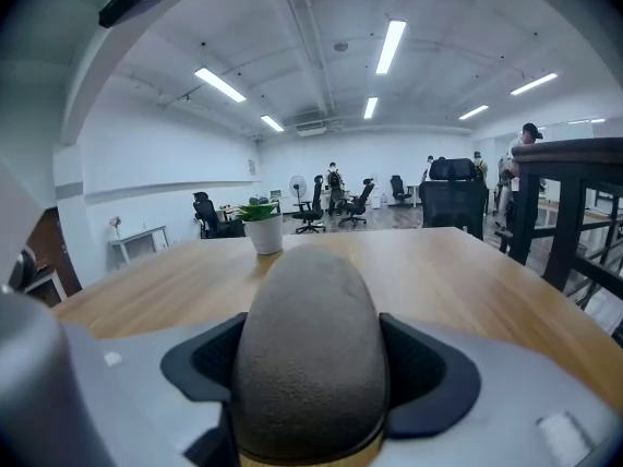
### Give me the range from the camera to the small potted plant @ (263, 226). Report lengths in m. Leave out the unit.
0.390

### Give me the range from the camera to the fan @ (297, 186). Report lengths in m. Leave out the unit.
5.384

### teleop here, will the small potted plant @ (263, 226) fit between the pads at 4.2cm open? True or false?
False

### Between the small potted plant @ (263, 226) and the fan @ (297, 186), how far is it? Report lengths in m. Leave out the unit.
5.241

